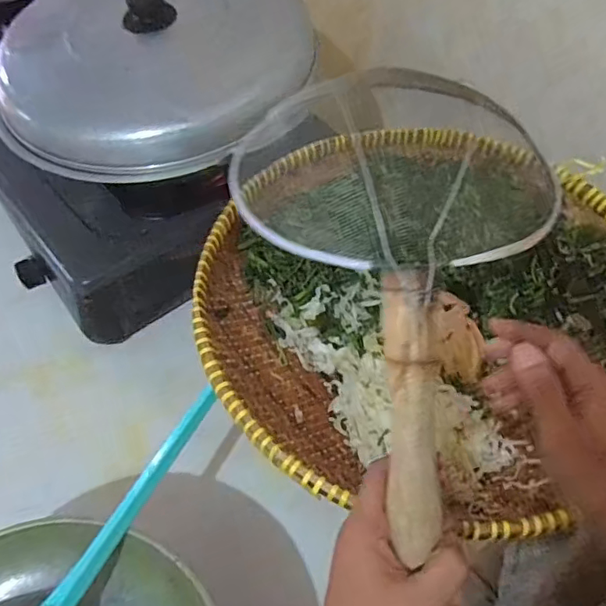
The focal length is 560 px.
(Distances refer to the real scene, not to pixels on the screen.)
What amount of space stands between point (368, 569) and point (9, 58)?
601 millimetres

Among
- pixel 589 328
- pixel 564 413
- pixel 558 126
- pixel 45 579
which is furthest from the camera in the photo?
pixel 558 126

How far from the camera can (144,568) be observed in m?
0.468

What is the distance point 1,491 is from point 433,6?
33.75 inches

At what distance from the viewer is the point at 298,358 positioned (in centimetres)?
56.7

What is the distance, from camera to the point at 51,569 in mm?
496

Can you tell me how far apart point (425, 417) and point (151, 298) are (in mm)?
450

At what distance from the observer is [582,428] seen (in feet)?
0.996

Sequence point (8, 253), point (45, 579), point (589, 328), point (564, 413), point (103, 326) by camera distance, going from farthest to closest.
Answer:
point (8, 253), point (103, 326), point (589, 328), point (45, 579), point (564, 413)

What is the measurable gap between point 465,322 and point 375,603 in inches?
13.10

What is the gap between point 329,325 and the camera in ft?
1.936

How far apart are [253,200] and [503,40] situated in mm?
435

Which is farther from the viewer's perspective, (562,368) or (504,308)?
(504,308)

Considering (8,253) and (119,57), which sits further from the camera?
(8,253)

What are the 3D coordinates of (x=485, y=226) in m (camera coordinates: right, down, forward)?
(0.213, -0.090, 0.645)

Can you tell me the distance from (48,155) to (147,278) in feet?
0.608

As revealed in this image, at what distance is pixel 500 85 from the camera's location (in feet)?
2.542

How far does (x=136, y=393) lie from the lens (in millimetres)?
712

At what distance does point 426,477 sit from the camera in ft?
1.049

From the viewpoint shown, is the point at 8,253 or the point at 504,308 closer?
the point at 504,308

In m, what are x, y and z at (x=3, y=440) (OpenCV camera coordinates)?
(-0.358, 0.163, 0.675)

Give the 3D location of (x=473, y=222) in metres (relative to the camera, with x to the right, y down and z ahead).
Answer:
(0.200, -0.094, 0.645)

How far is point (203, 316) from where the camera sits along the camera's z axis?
48.7cm
